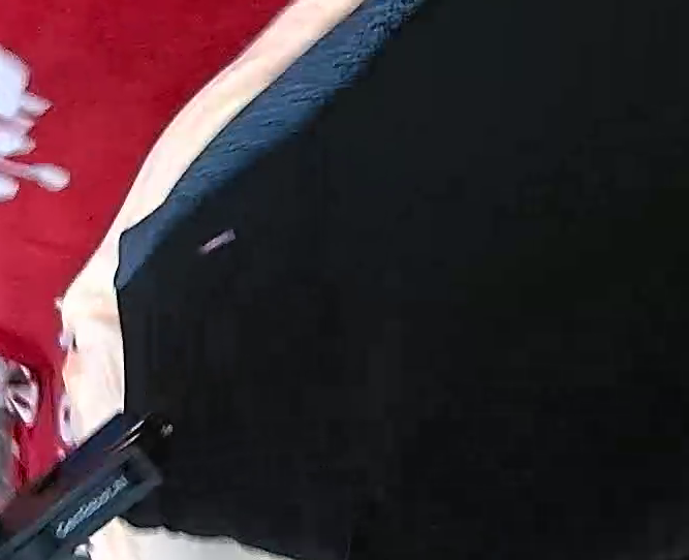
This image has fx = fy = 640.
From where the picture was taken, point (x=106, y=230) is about 55.0 cm away.
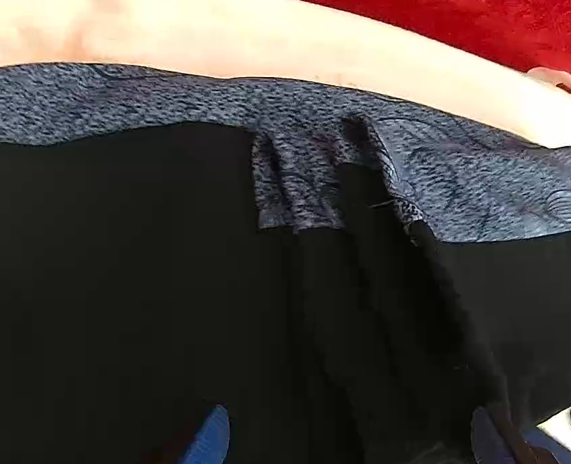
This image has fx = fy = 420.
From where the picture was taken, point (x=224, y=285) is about 14.8 cm away.
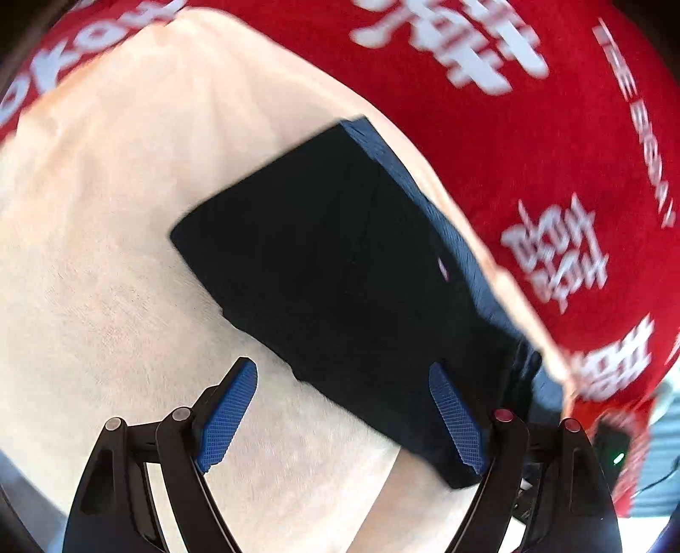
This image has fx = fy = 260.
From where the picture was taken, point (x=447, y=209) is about 27.1 cm away.
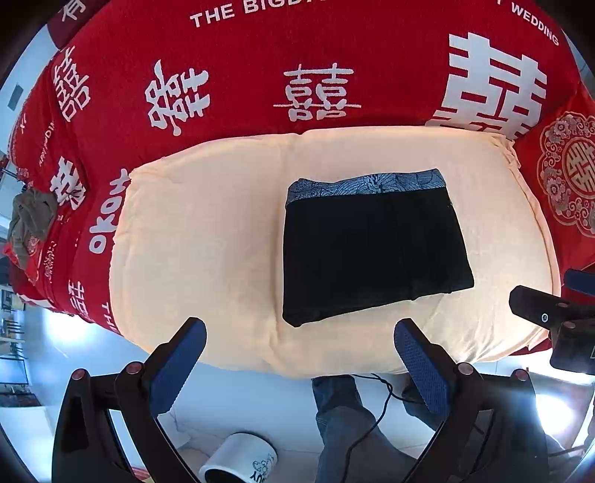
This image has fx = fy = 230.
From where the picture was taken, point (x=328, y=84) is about 36.8 cm away.
